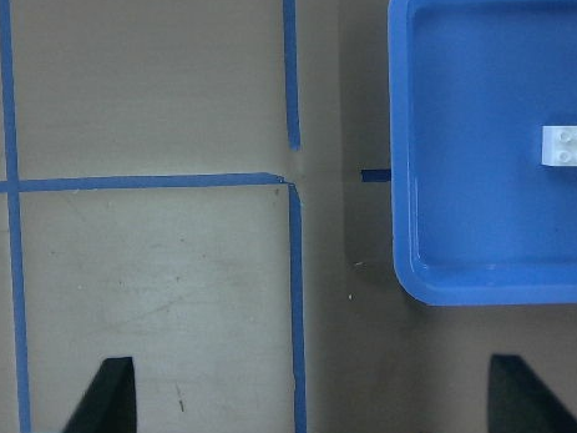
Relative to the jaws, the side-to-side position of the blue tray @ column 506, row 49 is 178 mm to the right.
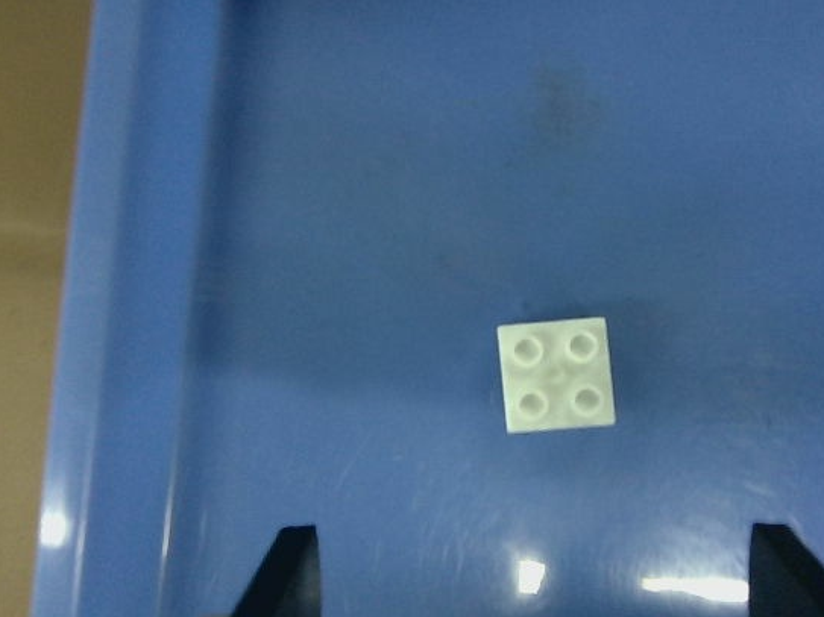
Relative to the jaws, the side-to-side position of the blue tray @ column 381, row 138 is 45 mm to the left.
